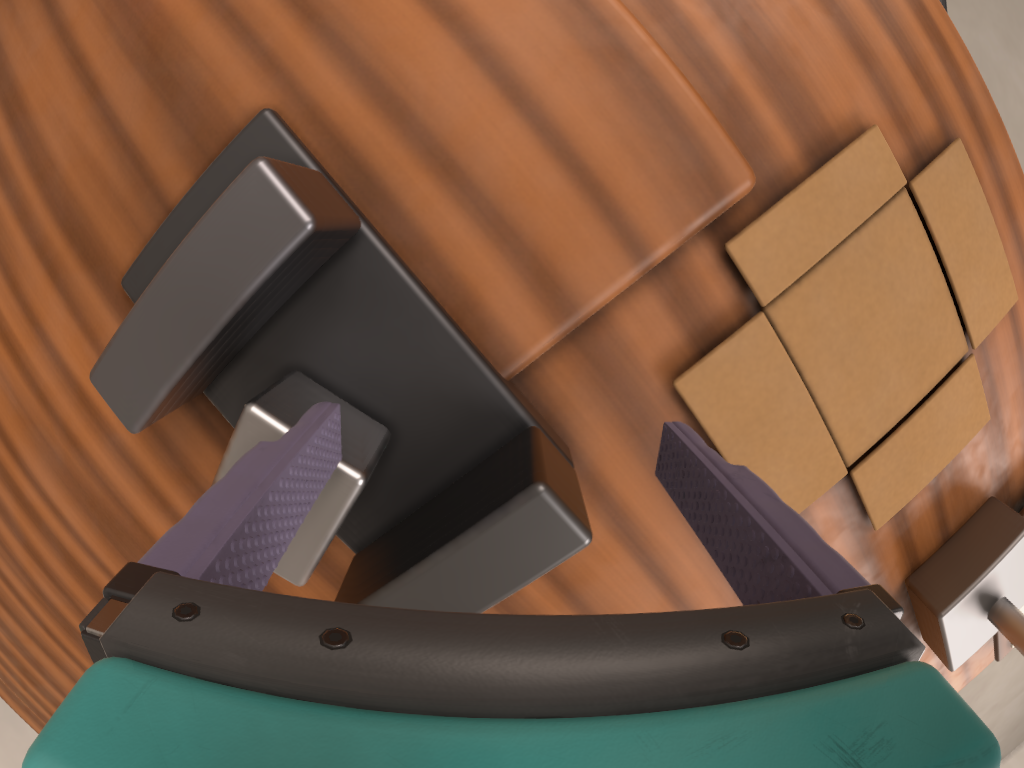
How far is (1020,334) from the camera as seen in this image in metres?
0.290

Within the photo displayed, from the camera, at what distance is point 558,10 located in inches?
8.74

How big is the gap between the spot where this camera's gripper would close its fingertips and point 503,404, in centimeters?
6.5

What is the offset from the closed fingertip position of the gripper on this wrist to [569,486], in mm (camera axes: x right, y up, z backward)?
(30, -25, -34)

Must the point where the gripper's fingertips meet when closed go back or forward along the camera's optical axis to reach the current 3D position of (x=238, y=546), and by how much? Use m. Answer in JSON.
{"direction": "back", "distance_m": 0.101}

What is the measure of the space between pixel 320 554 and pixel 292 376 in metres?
0.090

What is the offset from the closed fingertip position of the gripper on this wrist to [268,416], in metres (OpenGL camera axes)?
(-0.101, 0.009, -0.004)

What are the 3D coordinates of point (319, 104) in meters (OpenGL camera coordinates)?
(-0.100, 0.145, -0.235)

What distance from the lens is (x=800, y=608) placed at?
2.95 inches

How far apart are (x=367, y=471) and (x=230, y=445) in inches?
2.56

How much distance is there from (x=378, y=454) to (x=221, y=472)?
0.251 feet

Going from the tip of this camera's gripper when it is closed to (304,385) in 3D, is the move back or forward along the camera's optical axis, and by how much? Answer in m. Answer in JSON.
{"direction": "forward", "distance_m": 0.046}

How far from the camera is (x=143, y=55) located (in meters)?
0.218

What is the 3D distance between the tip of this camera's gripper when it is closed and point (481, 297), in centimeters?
8.9

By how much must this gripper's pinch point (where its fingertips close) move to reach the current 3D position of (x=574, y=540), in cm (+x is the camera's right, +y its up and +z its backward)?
(3.0, -4.3, -0.8)

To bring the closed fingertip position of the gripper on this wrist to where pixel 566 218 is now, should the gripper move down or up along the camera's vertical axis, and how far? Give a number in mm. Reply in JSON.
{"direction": "up", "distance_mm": 105}

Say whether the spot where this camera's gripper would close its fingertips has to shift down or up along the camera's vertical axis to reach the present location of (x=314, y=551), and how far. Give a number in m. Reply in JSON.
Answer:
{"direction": "down", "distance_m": 0.056}

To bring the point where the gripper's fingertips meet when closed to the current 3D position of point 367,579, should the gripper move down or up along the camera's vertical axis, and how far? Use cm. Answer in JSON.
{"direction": "down", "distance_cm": 7.5}

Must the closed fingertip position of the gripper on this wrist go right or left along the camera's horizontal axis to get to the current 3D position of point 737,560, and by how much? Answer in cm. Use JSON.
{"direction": "right", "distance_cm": 6.8}

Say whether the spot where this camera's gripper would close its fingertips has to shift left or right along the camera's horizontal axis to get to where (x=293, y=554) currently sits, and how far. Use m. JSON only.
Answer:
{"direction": "left", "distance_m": 0.101}
